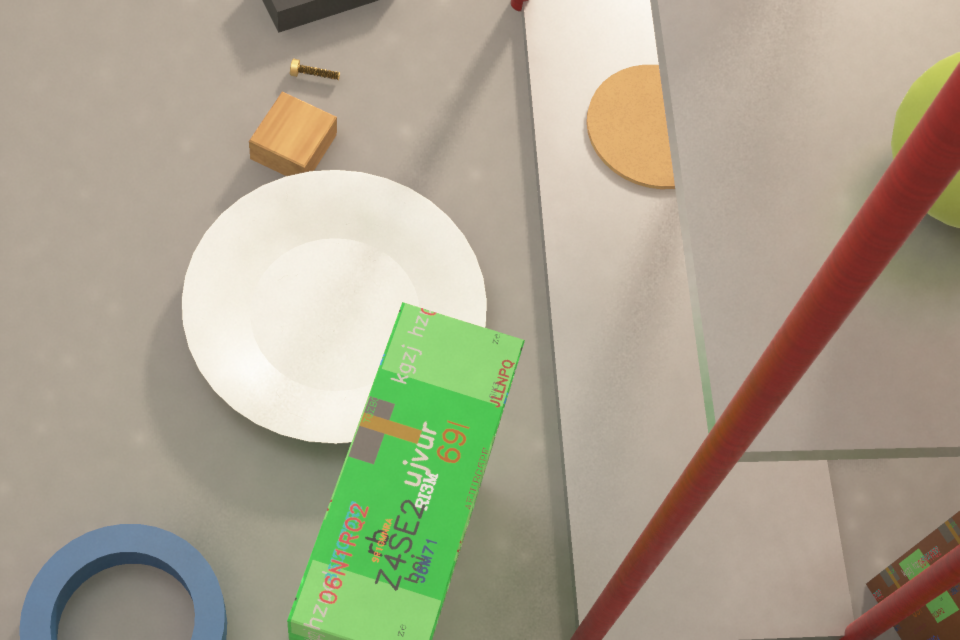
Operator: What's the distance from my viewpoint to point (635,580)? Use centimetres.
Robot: Looking through the camera, point (635,580) is about 66.2 centimeters away.
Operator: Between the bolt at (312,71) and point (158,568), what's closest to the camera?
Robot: In this photo, of the bolt at (312,71) and point (158,568), the one closer to the camera is point (158,568).
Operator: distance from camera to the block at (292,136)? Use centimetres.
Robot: The depth of the block at (292,136) is 92.1 centimeters.
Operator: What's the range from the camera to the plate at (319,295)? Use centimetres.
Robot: The camera sees the plate at (319,295) at a depth of 89.7 centimeters.
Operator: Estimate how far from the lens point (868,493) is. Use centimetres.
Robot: By my estimate, point (868,493) is 88.1 centimeters from the camera.
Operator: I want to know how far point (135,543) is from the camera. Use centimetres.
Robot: The camera is separated from point (135,543) by 79.9 centimeters.
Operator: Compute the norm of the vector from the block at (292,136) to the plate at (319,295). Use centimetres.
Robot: The block at (292,136) and the plate at (319,295) are 10.6 centimeters apart.
